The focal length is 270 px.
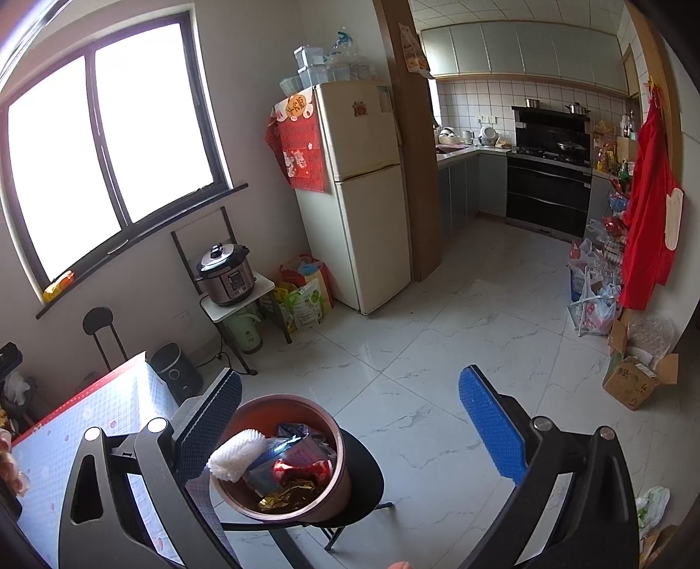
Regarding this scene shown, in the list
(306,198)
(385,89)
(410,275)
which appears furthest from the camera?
(410,275)

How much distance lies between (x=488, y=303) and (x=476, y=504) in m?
1.247

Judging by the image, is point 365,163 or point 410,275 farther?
point 410,275

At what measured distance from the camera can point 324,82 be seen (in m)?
0.954

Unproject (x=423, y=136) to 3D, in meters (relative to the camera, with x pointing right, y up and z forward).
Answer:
(0.471, 0.972, 1.449)

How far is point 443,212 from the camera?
6.906 ft

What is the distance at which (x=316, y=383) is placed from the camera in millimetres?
1359

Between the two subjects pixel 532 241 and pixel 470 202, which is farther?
pixel 470 202

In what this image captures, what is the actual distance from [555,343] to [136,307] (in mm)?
2449

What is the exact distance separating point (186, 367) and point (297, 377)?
671 millimetres

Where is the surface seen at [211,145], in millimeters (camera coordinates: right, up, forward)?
(-866, 919, 1357)

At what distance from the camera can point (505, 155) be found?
6.870 feet

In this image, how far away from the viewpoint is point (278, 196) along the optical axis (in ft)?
5.442

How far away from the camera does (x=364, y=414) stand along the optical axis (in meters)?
1.160

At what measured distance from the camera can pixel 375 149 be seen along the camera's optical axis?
128.4cm

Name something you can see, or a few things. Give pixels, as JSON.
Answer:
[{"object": "foam net", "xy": [236, 455]}]

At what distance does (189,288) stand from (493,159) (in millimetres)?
2894

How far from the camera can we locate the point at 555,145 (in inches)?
71.69
